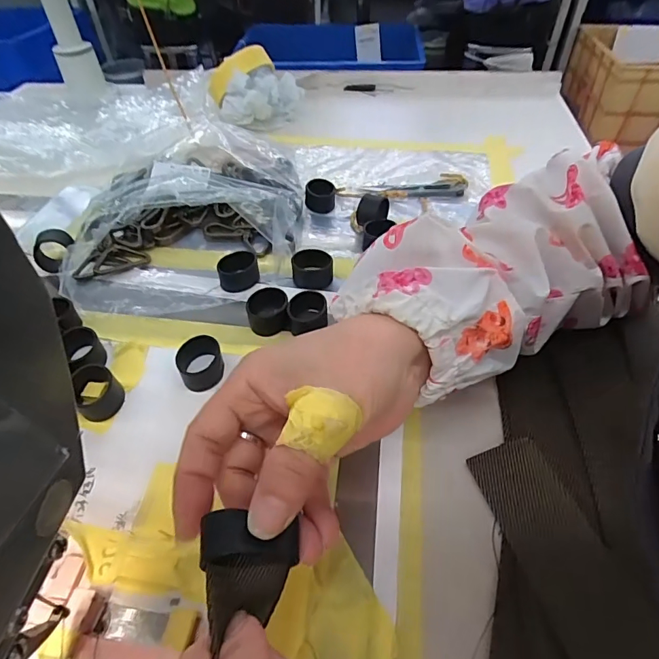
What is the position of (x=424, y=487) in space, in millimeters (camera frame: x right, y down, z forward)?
(49, 82, 237)

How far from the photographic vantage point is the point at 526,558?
7.89 inches

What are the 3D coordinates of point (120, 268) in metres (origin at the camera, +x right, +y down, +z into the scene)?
(-0.165, -0.048, 0.359)

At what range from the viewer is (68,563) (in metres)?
0.21

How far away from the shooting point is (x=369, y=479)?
0.761 ft

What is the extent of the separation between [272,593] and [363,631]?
0.180 feet

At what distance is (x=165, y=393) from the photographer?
279 millimetres

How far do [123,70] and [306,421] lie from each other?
267.5 centimetres

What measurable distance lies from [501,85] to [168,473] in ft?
2.19

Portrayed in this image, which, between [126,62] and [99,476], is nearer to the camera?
[99,476]

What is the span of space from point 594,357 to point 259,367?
207mm

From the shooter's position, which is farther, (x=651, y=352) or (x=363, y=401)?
(x=651, y=352)

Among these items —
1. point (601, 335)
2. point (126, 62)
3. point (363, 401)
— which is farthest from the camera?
point (126, 62)

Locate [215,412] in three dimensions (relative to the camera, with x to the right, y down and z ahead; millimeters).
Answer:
(-48, 35, 191)

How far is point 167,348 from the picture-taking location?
30.3 cm

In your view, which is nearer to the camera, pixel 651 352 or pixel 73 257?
pixel 651 352

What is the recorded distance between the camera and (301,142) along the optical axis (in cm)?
53.8

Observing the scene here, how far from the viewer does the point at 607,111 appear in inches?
80.22

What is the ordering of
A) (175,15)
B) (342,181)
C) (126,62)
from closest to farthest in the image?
(342,181) < (175,15) < (126,62)

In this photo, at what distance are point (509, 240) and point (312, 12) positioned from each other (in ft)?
8.81

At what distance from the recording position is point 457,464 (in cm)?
24.4

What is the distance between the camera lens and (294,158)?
498 millimetres

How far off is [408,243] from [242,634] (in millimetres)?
176
